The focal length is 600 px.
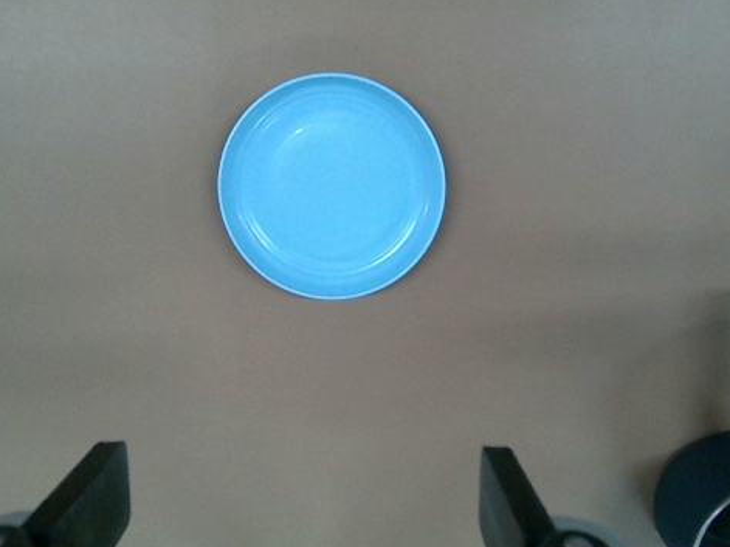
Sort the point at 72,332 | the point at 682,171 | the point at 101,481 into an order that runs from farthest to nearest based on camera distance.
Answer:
1. the point at 72,332
2. the point at 682,171
3. the point at 101,481

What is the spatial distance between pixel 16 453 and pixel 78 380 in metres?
0.11

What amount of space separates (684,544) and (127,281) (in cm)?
57.7

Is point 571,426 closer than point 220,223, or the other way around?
point 220,223

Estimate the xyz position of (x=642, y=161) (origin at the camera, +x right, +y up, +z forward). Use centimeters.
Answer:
(25.0, 10.1, 54.0)

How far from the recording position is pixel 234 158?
52.2 cm

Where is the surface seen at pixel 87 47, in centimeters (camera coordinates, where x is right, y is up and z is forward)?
(-24.4, 19.9, 50.8)

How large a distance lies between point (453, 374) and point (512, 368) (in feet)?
0.19

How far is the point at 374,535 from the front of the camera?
641 millimetres

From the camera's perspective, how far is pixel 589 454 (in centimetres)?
61.8

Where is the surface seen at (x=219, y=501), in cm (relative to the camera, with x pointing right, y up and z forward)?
(-15.1, -23.6, 62.9)

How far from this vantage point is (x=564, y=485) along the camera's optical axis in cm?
62.8

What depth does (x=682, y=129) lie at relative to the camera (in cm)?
53.3

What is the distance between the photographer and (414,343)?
0.58m

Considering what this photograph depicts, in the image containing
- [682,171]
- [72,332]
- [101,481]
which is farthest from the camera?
[72,332]

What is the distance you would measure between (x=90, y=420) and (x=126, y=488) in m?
0.51

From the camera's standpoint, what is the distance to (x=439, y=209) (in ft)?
1.74

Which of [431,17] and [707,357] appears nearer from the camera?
[431,17]

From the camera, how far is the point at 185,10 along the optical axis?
19.75 inches

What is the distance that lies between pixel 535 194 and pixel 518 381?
0.18 meters

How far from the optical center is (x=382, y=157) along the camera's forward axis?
1.742 feet

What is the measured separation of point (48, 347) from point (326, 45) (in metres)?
0.39

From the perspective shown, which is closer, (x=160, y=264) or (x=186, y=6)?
(x=186, y=6)
